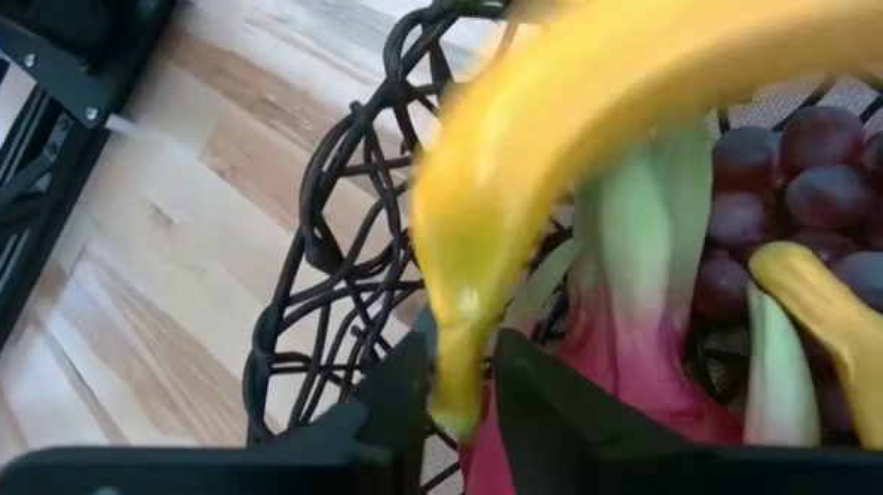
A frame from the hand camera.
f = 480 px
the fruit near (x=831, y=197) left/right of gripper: right
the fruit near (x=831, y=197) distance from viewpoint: 123mm
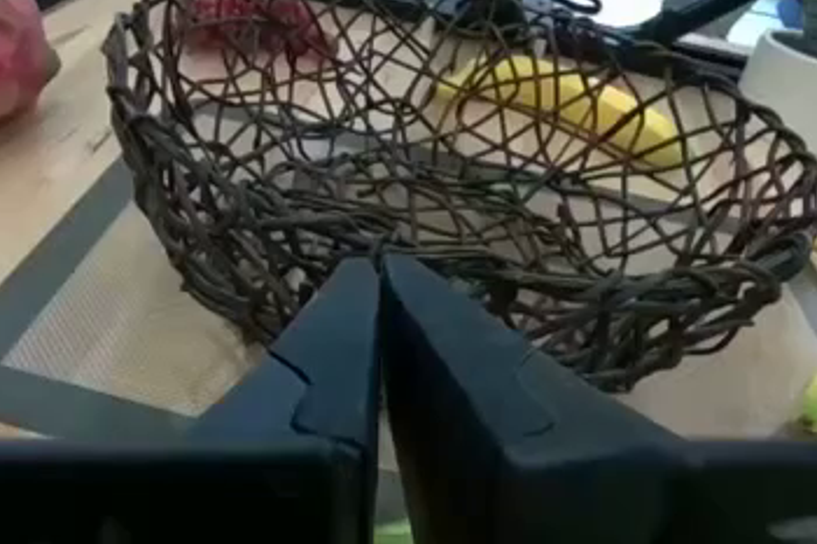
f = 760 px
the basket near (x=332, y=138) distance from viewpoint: 499mm
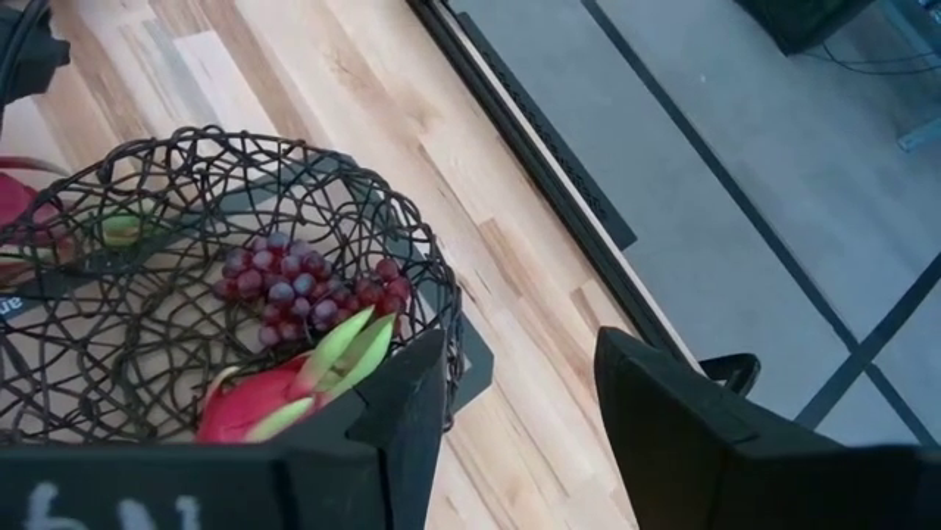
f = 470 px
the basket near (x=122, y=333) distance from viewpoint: 385mm
